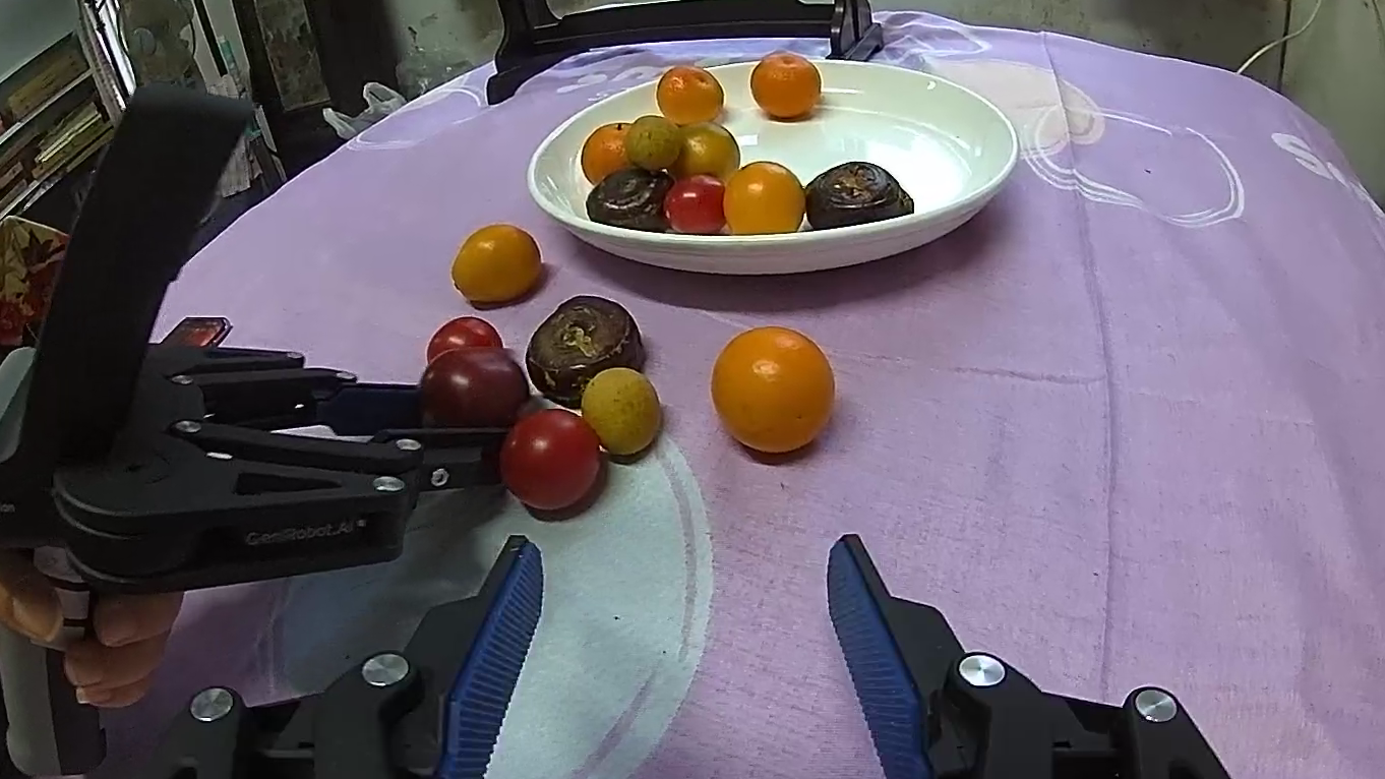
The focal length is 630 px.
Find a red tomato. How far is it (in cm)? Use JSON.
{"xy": [550, 452], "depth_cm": 18.0}
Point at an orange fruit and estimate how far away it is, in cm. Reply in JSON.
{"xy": [771, 373], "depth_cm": 17.7}
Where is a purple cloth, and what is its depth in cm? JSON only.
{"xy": [1171, 419], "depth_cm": 16.8}
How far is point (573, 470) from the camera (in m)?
0.182
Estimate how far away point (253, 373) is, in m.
0.170
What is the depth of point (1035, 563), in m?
0.149
